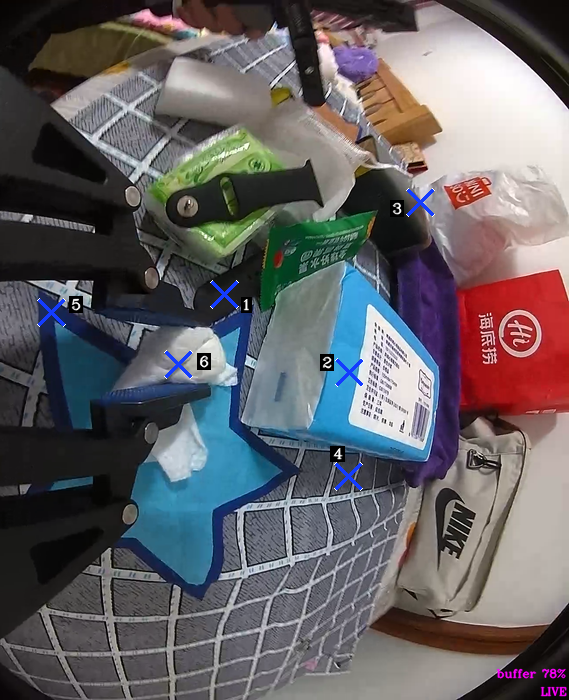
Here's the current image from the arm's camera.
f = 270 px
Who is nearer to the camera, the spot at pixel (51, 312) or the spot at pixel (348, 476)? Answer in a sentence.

The closer one is the spot at pixel (51, 312).

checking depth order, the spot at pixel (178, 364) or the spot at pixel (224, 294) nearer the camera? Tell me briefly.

The spot at pixel (178, 364).

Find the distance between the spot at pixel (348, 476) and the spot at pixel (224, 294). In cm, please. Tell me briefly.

Around 17.4 centimetres.

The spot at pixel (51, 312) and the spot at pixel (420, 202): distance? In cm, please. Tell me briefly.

Just about 36.2 centimetres.

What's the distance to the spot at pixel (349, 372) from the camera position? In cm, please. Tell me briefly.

Estimated at 12.0 centimetres.

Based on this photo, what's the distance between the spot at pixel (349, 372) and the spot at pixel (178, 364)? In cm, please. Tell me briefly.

Estimated: 7.6 centimetres.

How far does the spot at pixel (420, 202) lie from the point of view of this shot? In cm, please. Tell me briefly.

Maybe 25.1 centimetres.

